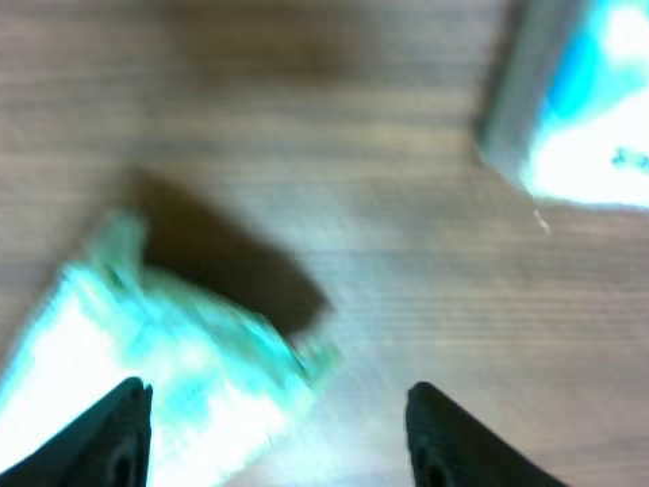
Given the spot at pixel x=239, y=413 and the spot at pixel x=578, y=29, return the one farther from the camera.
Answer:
the spot at pixel x=239, y=413
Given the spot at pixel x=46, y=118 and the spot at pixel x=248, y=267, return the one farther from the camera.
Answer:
the spot at pixel x=248, y=267
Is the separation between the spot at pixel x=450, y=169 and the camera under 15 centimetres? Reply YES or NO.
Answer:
YES
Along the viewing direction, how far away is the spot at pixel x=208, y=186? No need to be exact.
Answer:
11 centimetres
